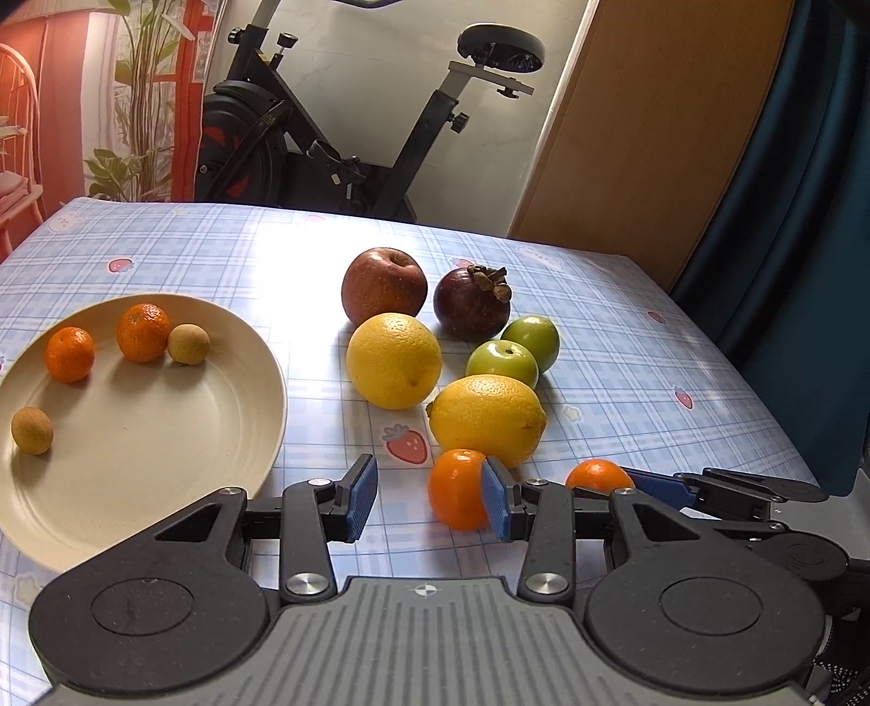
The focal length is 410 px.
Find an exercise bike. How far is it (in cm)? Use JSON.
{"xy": [418, 147], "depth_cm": 88.9}
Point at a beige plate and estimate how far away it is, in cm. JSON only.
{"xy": [271, 391], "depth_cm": 21.4}
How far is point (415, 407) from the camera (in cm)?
26.3
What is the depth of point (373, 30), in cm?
92.0
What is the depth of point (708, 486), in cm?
17.6
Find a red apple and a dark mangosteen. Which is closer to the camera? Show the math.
Red apple: at (383, 285), depth ≈ 26.9 cm
Dark mangosteen: at (471, 303), depth ≈ 29.7 cm
Compare the depths: 26.9 < 29.7
Closer to the camera: red apple
